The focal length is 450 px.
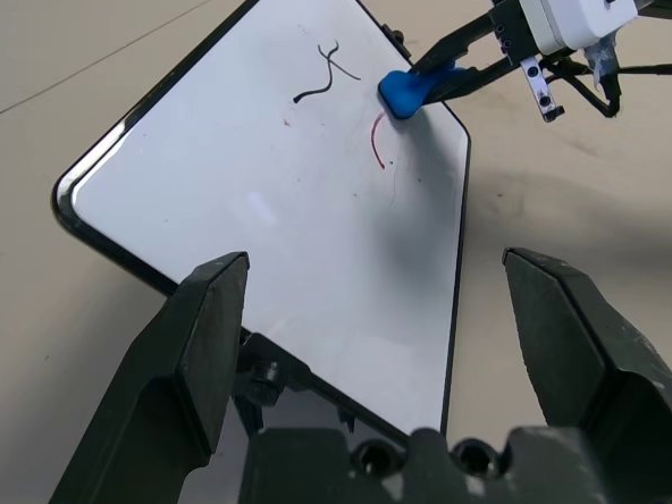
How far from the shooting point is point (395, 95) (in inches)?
7.99

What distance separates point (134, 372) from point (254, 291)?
1.53 inches

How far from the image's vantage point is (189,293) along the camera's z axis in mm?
93

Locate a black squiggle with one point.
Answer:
(329,83)

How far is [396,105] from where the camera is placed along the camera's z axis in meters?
0.20

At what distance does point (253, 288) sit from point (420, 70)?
5.76 inches

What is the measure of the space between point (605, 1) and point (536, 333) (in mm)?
140

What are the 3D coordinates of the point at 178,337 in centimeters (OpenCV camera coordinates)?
(-2.8, 1.6, 8.2)

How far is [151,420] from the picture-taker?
7.3cm

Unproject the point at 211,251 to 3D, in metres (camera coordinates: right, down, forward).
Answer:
(-0.029, 0.000, 0.106)

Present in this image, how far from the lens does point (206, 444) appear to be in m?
0.08

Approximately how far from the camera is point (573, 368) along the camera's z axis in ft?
0.28

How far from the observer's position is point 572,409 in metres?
0.09

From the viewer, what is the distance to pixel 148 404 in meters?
0.07
